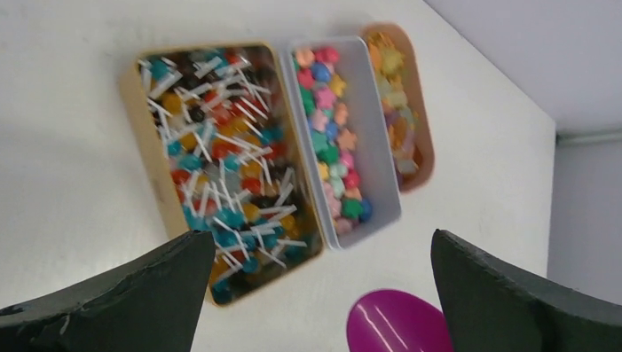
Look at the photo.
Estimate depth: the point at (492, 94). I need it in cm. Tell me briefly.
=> From the viewpoint of this photo, the point at (492, 94) is 65.3 centimetres away.
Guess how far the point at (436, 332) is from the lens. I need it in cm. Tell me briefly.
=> Relative to the camera, the point at (436, 332) sits at a depth of 19.7 centimetres.
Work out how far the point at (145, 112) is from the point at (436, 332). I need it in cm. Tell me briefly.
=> Going straight from the point at (145, 112) to the point at (436, 332) covers 22.7 centimetres.
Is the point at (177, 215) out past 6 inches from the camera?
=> yes
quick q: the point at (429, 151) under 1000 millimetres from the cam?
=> yes
